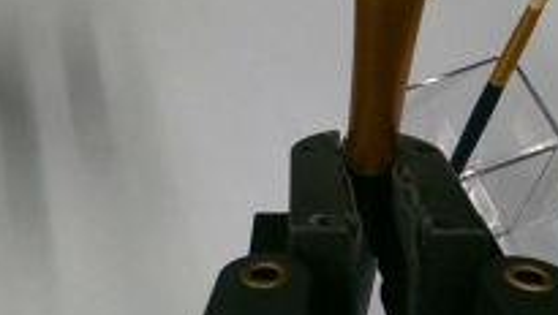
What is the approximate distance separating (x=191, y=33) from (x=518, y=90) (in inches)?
9.13

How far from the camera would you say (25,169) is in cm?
36.9

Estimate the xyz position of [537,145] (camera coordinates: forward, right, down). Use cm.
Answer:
(23.7, 10.6, -0.5)

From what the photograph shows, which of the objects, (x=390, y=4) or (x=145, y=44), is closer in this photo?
(x=390, y=4)

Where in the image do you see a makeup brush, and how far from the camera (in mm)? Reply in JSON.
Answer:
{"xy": [387, 42], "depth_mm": 83}

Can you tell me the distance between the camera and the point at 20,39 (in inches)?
16.39

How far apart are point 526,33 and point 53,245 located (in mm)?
273

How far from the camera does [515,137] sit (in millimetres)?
254

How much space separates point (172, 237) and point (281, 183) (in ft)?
0.223

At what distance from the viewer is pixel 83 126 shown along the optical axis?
37.8 cm

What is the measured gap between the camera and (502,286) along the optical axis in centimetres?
6.8

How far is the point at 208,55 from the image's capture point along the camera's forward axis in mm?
389

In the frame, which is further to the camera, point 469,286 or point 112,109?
point 112,109

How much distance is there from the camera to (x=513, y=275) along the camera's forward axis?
2.78 inches

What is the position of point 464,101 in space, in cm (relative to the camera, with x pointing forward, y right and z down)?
(25.7, 8.2, -2.5)

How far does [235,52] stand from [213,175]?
88 millimetres

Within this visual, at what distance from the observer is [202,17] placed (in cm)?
40.5

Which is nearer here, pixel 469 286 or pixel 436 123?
pixel 469 286
